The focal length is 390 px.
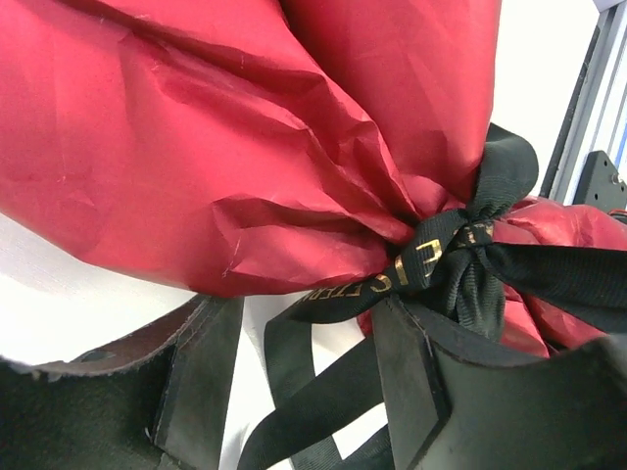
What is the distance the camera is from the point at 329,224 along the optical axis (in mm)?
101

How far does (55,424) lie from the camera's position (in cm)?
4.6

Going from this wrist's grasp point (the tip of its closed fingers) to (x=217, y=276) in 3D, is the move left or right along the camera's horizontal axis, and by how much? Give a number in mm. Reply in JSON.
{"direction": "left", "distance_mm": 22}

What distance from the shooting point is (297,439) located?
12.6 centimetres

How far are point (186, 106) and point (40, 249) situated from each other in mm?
100

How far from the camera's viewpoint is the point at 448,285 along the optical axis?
0.10 m

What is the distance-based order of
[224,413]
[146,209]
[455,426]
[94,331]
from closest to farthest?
[455,426] → [146,209] → [224,413] → [94,331]

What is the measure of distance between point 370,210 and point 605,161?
15.36 inches

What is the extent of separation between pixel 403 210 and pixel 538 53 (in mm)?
330

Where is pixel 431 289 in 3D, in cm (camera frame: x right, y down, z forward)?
(3.3, 1.5, 10.8)

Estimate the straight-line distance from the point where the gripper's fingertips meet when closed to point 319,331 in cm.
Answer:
6.4

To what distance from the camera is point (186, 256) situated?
0.09 metres

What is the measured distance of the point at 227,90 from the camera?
8.5cm

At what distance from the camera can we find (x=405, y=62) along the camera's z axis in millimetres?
89

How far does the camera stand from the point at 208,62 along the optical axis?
84 mm

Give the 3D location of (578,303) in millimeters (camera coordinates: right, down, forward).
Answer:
(65, 16, 94)

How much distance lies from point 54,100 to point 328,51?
6.1 centimetres

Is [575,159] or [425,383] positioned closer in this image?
[425,383]

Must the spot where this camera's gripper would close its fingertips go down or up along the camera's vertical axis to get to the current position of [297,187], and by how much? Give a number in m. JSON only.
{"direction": "up", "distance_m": 0.030}

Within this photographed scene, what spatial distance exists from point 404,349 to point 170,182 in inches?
2.73

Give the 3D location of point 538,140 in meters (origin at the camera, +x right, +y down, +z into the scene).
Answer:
(0.193, -0.083, 0.328)

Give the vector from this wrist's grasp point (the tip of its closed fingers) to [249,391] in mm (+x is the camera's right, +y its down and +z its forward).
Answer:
(-27, 54, 31)

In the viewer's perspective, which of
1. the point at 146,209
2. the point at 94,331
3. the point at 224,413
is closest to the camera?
the point at 146,209

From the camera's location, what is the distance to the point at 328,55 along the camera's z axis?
91 millimetres

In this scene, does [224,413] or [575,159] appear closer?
[224,413]

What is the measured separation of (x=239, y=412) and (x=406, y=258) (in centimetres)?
12.3
